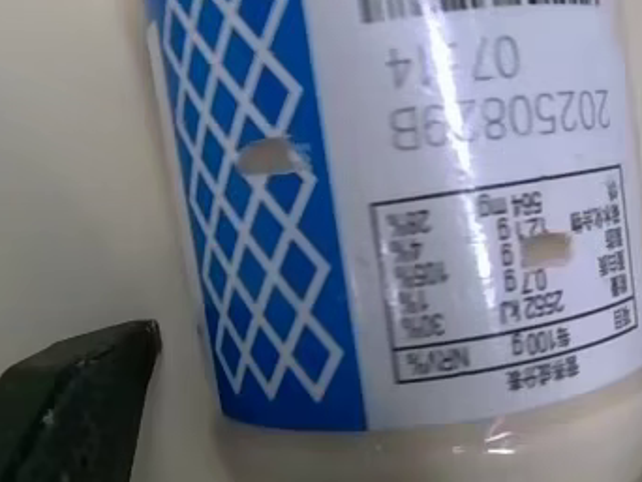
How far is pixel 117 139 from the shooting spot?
0.100 meters

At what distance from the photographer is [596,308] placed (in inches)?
2.95

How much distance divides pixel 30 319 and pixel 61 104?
0.028 m

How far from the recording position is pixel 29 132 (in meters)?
0.094

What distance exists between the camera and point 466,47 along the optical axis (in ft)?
0.226

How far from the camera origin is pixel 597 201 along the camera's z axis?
0.247 feet

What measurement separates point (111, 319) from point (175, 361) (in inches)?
0.40

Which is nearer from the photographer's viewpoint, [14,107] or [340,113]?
[340,113]

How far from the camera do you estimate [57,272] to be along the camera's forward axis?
9.4 cm

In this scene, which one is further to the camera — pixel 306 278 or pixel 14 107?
pixel 14 107

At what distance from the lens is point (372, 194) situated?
6.9cm

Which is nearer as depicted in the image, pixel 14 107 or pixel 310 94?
pixel 310 94

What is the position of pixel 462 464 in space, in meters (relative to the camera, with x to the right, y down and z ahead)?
(0.014, 0.022, 0.070)

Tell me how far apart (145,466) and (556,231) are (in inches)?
2.29

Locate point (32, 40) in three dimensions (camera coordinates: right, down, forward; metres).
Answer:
(-0.036, -0.025, 0.095)

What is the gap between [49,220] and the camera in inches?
3.72

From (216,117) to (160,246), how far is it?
0.031 metres

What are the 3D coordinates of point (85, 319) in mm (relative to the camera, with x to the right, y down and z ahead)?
(-30, 10, 96)

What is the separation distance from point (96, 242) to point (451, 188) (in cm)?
5.0

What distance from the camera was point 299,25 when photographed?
0.229 feet
